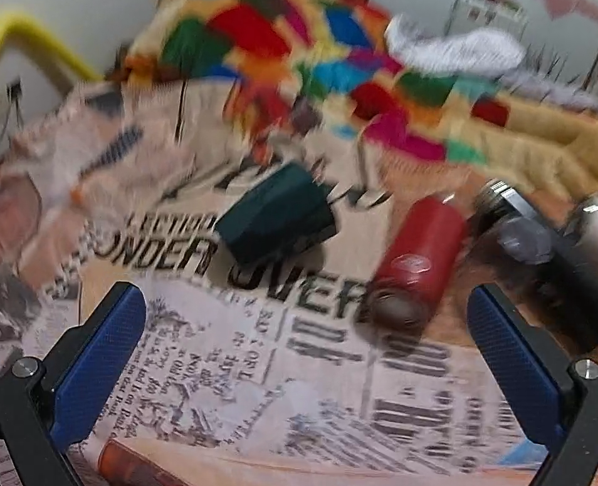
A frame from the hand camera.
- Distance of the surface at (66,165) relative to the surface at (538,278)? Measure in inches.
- 21.8 inches
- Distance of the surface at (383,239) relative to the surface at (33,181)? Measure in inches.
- 16.9 inches
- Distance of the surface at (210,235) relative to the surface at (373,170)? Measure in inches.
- 12.3 inches
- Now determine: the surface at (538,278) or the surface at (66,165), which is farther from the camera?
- the surface at (66,165)
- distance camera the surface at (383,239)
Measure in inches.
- 14.5 inches
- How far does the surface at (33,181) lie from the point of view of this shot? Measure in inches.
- 16.0 inches
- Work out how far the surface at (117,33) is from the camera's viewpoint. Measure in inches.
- 55.4 inches
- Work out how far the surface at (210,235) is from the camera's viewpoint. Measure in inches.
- 13.7 inches
